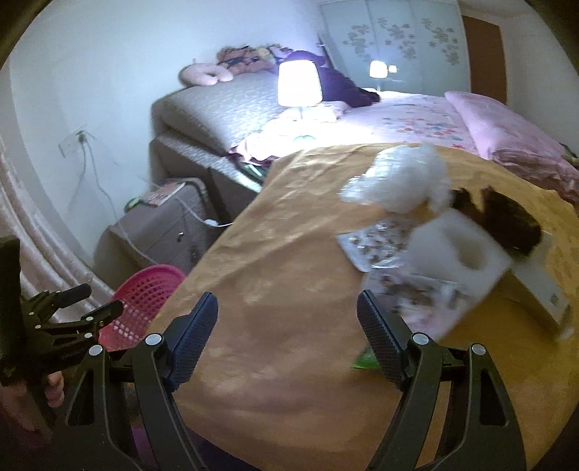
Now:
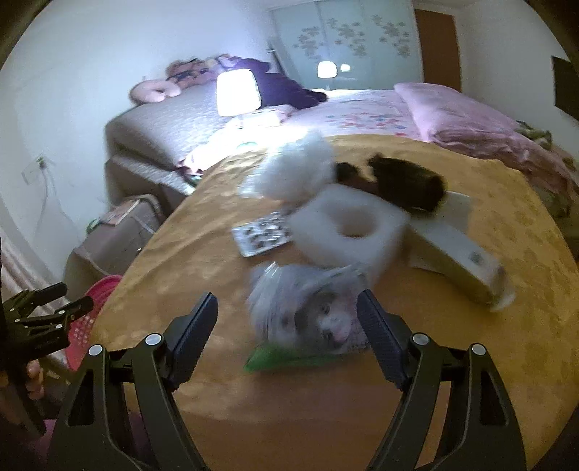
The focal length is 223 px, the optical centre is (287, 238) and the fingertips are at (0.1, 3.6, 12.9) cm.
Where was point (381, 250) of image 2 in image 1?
[493, 285]
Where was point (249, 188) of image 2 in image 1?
[356, 192]
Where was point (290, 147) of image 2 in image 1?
[409, 156]
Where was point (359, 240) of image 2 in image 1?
[476, 273]
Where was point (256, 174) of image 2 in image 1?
[368, 179]
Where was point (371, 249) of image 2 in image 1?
[484, 282]
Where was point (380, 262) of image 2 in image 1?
[486, 294]
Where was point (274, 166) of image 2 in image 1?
[396, 175]
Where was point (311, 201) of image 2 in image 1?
[430, 221]
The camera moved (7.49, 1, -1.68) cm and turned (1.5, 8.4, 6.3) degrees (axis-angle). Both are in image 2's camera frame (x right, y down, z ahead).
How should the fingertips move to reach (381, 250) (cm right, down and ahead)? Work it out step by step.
In image 1: (493, 285)
Lens distortion: too large to triangulate
Estimated depth: about 13.8 cm
Right of the camera: about 6.2 cm
Down from the camera: about 0.8 cm
From the fingertips = (right, down, depth) - fingertips = (6.2, 0.8, 13.8) - (0.1, 3.6, 12.9) = (6.1, -2.8, 0.9) cm
Is that point where the fingertips would close? no
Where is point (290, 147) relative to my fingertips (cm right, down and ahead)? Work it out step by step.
In image 1: (409, 156)
Lens distortion: too large to triangulate
Estimated depth: about 20.3 cm
Right of the camera: about 0.2 cm
Down from the camera: about -8.8 cm
From the fingertips = (right, down, depth) - fingertips = (0.2, -8.8, 20.3) - (0.1, 3.6, 12.9) = (0.1, -12.4, 7.4) cm
Is that point where the fingertips would close? no
